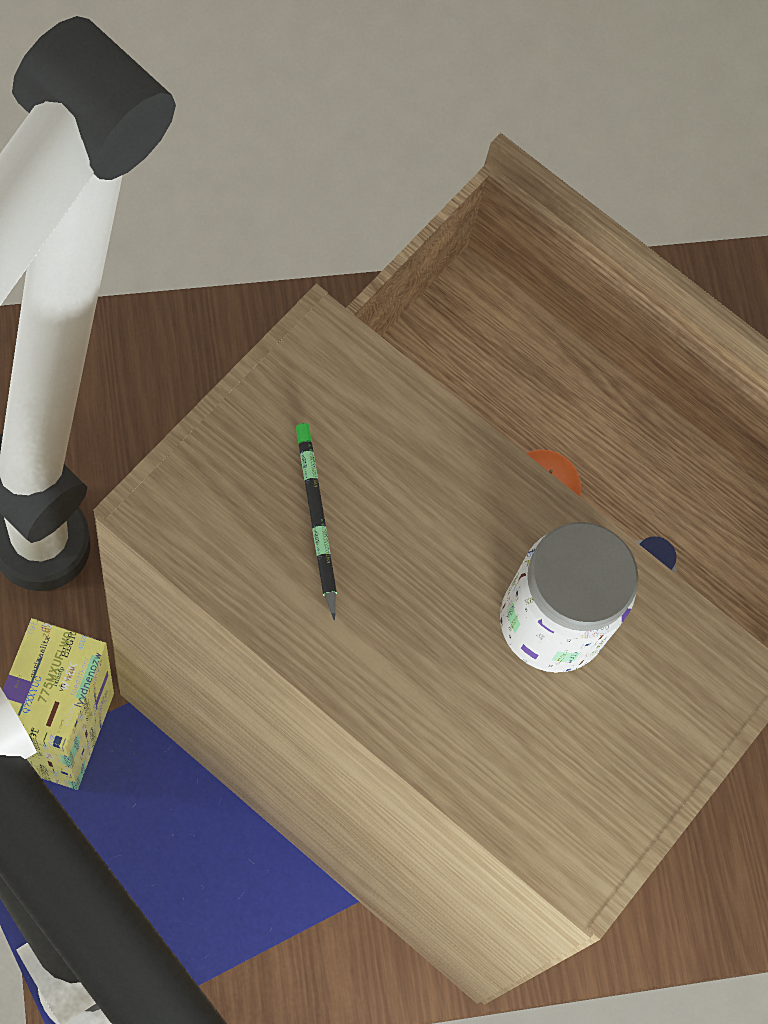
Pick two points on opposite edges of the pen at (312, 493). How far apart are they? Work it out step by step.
Physical span ≈ 14.1 cm
Edges: (301, 423), (334, 619)
Span in the image = sqrt((334 - 301)^2 + (619 - 423)^2) = 199 px
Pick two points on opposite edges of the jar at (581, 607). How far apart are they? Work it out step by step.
Physical span ≈ 7.2 cm
Edges: (523, 563), (614, 631)
Span in the image = sqrt((614 - 523)^2 + (631 - 563)^2) = 114 px
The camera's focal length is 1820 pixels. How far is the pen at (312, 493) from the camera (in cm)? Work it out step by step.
Distance from the camera = focal length * physical span / span in the image = 1820 * 14.1 / 199 = 129.0 cm
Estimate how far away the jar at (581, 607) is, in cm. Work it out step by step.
Distance from the camera = focal length * physical span / span in the image = 1820 * 7.2 / 114 = 114.9 cm
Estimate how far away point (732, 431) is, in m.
1.440
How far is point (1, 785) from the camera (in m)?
1.062
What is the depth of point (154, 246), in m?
2.814
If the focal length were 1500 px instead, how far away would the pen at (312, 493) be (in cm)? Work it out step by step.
Distance from the camera = focal length * physical span / span in the image = 1500 * 14.1 / 199 = 106.3 cm
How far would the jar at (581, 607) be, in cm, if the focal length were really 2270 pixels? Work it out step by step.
Distance from the camera = focal length * physical span / span in the image = 2270 * 7.2 / 114 = 143.4 cm
